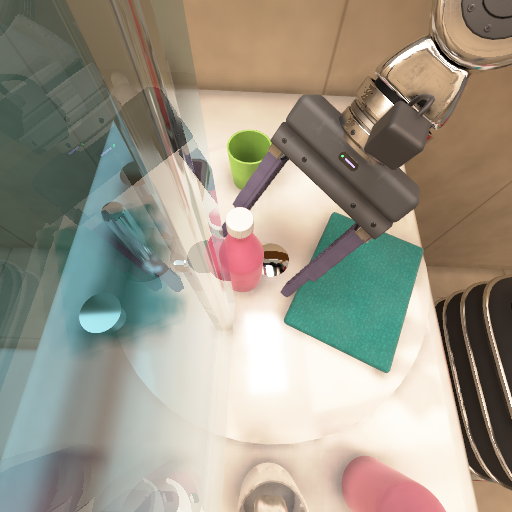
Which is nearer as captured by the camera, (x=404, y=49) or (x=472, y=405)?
(x=404, y=49)

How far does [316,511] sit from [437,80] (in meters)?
0.432

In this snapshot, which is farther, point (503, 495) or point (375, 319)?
point (503, 495)

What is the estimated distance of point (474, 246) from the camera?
1213 millimetres

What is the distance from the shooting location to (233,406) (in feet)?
1.184

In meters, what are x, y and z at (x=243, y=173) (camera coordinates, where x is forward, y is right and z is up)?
(0.443, -0.019, 0.126)

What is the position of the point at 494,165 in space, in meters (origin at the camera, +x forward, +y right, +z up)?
(0.782, 0.642, 0.244)

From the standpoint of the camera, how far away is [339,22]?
19.35 inches

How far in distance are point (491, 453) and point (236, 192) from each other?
0.896m

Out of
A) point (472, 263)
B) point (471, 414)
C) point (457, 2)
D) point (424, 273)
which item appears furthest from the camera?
point (472, 263)

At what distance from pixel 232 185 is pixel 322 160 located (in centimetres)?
27.0

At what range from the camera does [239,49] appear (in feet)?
1.763

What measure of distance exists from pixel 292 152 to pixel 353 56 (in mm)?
427

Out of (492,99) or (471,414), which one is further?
(471,414)

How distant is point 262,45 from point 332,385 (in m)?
0.578

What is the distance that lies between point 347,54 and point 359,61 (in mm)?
29

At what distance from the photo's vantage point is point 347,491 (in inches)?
12.52

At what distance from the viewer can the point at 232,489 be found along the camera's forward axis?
33.9 cm

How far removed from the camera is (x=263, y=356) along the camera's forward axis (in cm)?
38.5

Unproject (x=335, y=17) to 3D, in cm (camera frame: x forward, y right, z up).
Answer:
(48.5, 13.3, 39.8)

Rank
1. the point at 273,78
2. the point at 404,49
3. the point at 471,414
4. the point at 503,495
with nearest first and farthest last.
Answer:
1. the point at 404,49
2. the point at 273,78
3. the point at 471,414
4. the point at 503,495

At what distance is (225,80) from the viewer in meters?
0.593

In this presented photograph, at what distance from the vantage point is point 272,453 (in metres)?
0.354
